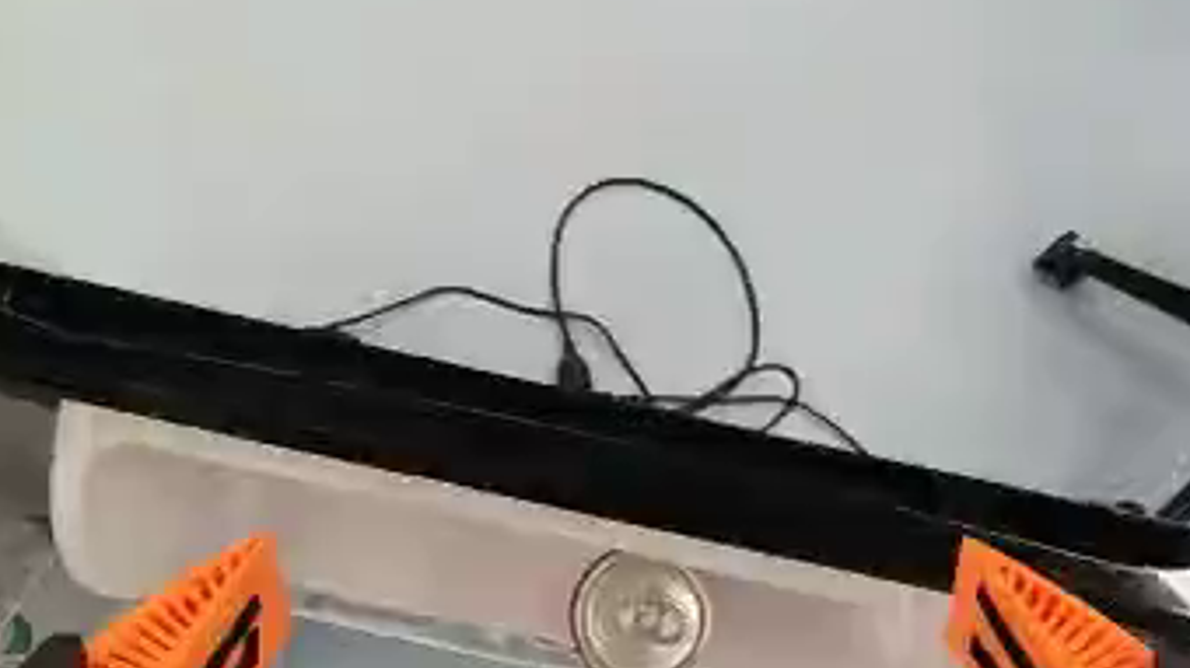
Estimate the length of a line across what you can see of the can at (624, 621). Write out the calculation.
True size ~ 5.4 cm
Opposite edges: (568, 607), (704, 641)
Size in pixels = sqrt((704 - 568)**2 + (641 - 607)**2) = 140 px
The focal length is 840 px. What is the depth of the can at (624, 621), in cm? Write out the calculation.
Distance = focal length * true size / size in pixels = 840 * 5.4 / 140 = 32.4 cm
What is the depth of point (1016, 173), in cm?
122.3
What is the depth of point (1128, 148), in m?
1.25
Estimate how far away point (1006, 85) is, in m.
1.26
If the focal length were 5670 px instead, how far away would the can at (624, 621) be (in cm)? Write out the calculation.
Distance = focal length * true size / size in pixels = 5670 * 5.4 / 140 = 218.7 cm
